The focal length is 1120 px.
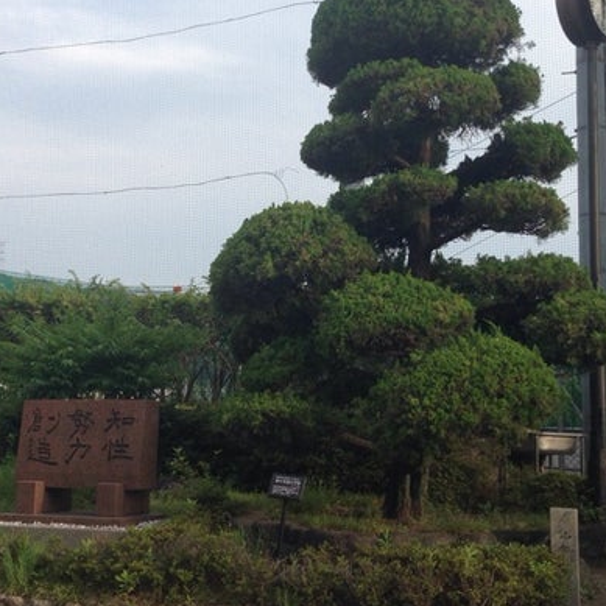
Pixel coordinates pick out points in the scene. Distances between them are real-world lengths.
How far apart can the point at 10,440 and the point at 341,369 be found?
5267 mm

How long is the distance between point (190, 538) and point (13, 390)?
5213 mm

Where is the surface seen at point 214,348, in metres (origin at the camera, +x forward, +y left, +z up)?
(15.59, 1.23, -0.63)

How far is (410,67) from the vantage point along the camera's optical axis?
33.7 ft

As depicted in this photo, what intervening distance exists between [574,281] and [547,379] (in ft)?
4.85

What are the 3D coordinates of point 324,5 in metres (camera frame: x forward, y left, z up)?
(11.04, -0.22, 2.96)

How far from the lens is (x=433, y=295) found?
931cm

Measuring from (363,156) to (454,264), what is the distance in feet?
4.44

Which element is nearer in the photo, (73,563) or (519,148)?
(73,563)

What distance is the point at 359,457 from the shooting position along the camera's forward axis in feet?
36.8

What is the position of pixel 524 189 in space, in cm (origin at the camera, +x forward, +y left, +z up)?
(1012, -200, 103)

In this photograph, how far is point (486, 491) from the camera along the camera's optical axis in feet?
36.4

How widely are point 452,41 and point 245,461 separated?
474 cm

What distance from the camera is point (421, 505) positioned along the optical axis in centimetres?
1008

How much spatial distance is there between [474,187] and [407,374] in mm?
2419

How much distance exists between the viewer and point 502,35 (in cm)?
1074

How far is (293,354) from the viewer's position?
33.0 ft

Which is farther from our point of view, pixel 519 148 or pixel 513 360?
pixel 519 148

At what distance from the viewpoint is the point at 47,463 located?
36.2 feet

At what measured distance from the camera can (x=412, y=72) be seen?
1013 centimetres
